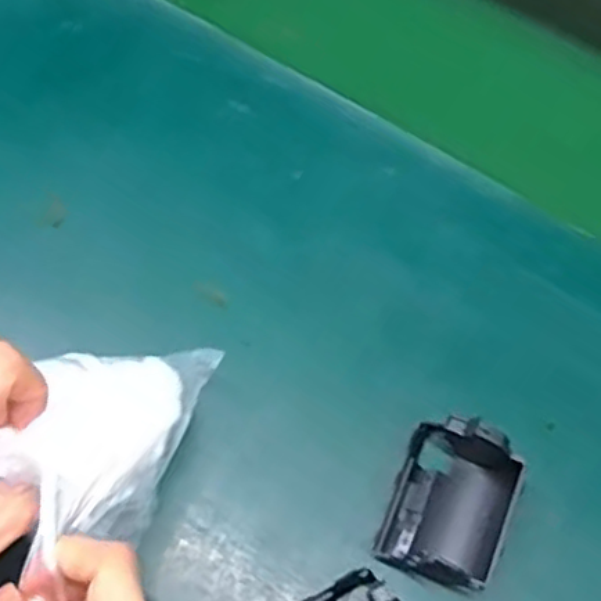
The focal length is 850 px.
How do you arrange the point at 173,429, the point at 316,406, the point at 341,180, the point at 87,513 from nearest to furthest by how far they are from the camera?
the point at 87,513
the point at 173,429
the point at 316,406
the point at 341,180

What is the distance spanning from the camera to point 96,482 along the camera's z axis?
0.37 m

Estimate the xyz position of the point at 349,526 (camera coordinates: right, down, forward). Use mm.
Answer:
(24, 110, 411)

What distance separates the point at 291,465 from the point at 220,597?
0.239 ft

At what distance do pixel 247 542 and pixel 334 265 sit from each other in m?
0.16

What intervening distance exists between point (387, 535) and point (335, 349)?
4.10 inches

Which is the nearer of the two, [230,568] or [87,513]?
[87,513]

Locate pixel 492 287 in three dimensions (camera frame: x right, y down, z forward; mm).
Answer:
(103, -7, 460)

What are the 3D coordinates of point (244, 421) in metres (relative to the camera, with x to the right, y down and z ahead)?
(-0.029, 0.063, 0.437)

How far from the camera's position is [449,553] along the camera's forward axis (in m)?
0.39

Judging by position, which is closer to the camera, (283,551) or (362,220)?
(283,551)

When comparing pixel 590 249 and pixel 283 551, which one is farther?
pixel 590 249

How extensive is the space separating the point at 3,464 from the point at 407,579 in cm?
19.3

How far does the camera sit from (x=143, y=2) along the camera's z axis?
21.34 inches

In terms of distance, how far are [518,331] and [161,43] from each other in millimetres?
280

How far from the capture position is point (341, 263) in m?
0.48

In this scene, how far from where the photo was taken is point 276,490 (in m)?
0.42

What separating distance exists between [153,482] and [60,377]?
0.215 feet

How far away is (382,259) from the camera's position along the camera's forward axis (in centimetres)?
47.7

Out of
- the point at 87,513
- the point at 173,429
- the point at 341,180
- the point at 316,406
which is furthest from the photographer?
the point at 341,180

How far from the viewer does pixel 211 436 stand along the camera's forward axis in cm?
43.2

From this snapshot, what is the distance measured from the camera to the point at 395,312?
1.522 feet

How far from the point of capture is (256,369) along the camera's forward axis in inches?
17.76
